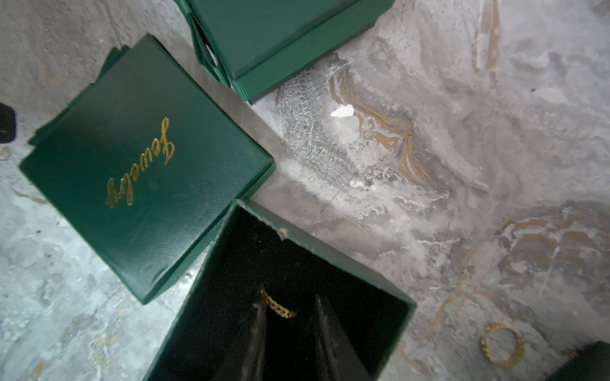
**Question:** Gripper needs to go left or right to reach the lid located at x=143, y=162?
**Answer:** left

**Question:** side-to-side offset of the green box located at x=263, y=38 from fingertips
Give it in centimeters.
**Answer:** 1.2 cm to the left

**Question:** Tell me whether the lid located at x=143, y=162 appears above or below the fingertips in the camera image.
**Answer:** above

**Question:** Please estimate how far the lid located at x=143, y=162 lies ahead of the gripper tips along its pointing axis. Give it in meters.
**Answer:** 0.028 m

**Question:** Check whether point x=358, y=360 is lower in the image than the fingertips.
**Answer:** yes

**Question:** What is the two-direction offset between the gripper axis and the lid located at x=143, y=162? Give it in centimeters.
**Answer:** 6.8 cm to the left; 5.4 cm up

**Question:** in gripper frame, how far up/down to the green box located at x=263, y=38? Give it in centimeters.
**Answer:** 9.9 cm up

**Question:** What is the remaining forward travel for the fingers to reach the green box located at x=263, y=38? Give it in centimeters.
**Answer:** 3.7 cm

